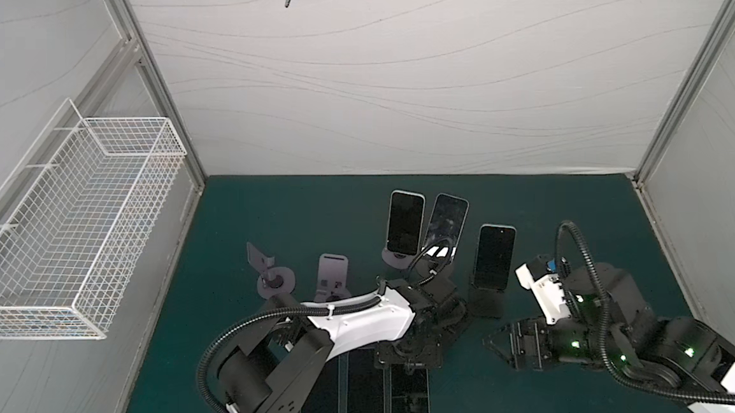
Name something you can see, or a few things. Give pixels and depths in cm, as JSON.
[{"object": "purple phone on front stand", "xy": [365, 384], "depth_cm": 87.0}, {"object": "teal phone on black stand", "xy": [497, 246], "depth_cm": 92.2}, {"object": "white wire basket", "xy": [50, 254], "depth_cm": 68.9}, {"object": "black folding phone stand", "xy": [443, 337], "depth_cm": 91.9}]
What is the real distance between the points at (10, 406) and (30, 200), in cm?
29.1
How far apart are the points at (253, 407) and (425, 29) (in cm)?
77.0
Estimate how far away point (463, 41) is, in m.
0.978
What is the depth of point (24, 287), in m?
0.651
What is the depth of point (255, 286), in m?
1.025
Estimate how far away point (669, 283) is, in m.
1.050
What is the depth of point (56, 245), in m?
0.702
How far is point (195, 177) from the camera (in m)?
1.233
